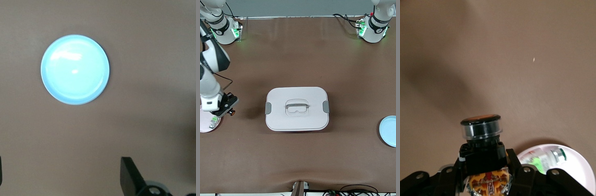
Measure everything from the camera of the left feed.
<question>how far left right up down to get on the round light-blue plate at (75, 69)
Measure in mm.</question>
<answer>right: 14, up: 89</answer>
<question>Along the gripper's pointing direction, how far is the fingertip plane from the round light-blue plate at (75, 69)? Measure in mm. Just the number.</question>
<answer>401</answer>
